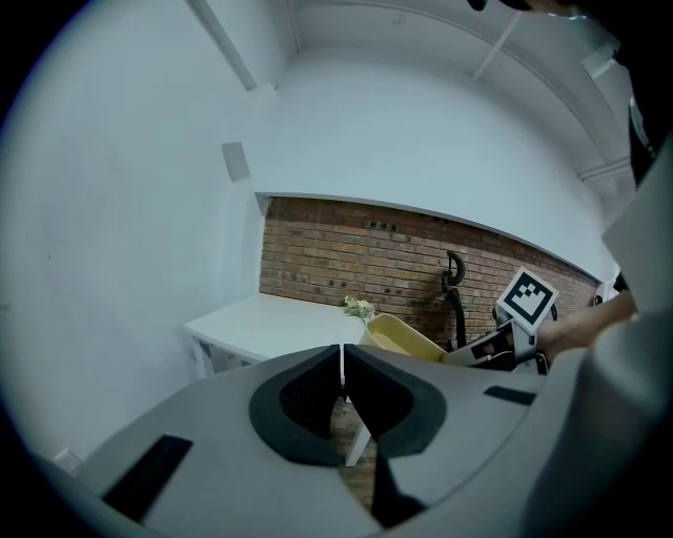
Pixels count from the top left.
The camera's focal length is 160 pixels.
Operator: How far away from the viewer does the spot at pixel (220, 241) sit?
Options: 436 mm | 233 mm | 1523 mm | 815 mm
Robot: 815 mm
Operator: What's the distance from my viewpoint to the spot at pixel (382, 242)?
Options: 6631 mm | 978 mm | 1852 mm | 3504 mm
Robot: 978 mm
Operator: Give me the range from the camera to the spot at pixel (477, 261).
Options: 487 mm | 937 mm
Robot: 937 mm
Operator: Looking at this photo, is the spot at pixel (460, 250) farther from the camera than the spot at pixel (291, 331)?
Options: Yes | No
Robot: Yes
